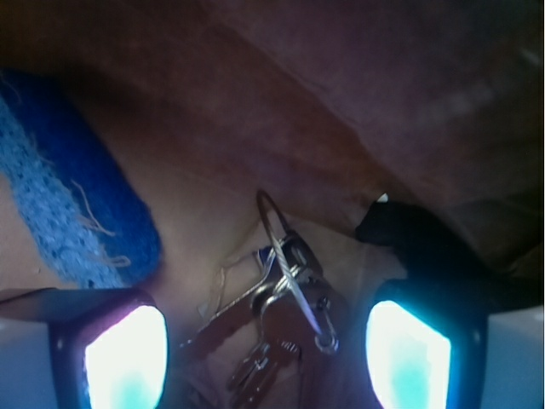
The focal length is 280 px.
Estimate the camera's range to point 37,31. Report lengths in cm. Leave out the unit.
8.1

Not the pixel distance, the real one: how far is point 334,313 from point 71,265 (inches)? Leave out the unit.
3.4

